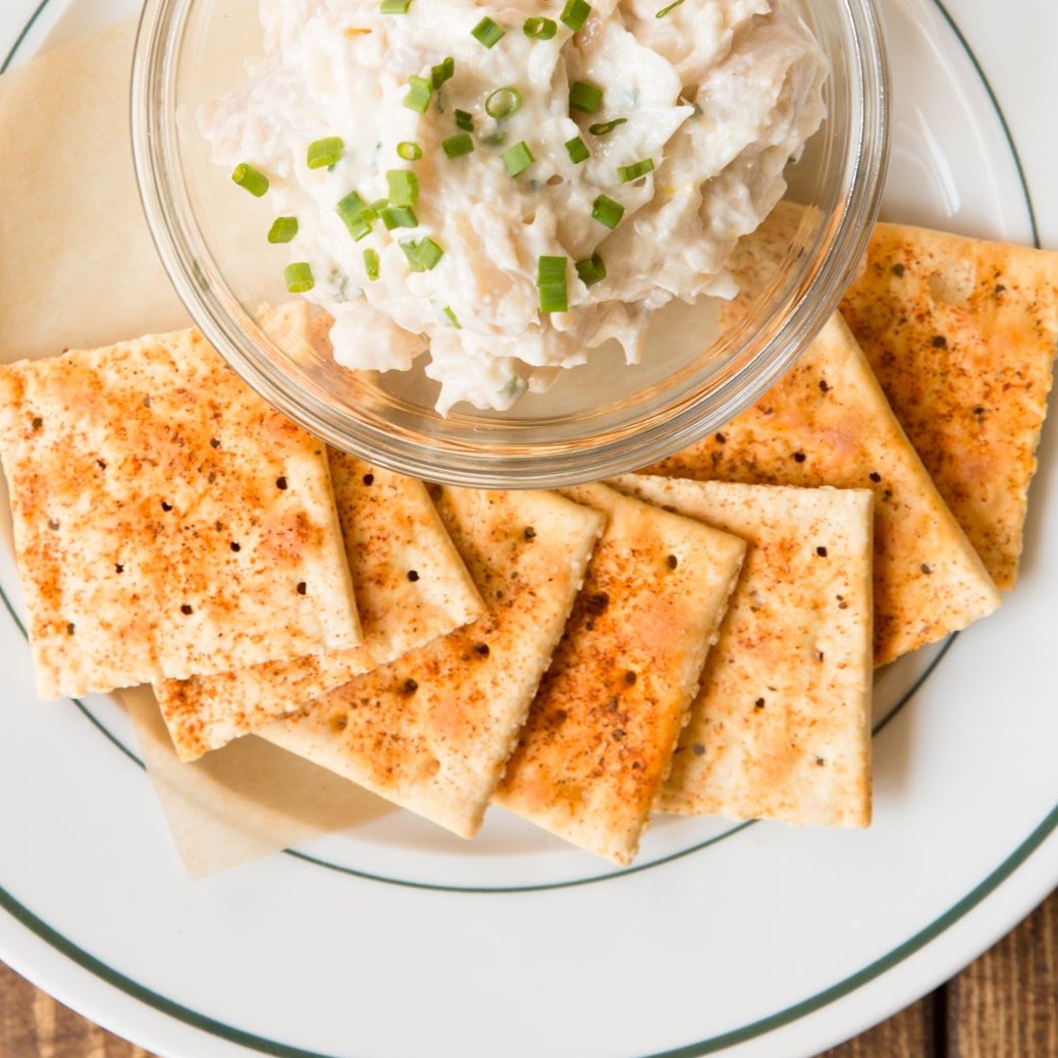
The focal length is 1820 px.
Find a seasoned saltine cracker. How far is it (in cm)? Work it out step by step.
Location: (621, 675)
Opposite edges: (567, 840), (675, 517)
Size in pixels = √((675 - 567)² + (840 - 517)²) = 341 px
Physical size ≈ 5.0 cm
Depth = focal length · physical size / size in pixels = 1820 · 5.0 / 341 = 26.7 cm
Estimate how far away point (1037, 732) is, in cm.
27.1
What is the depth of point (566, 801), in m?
0.268
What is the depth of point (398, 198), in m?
0.214
